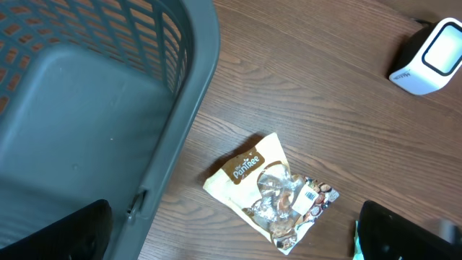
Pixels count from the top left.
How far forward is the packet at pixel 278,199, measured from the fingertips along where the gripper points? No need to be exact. 0.25 m
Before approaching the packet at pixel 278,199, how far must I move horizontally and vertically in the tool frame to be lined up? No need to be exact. 0.08 m right, 0.22 m down
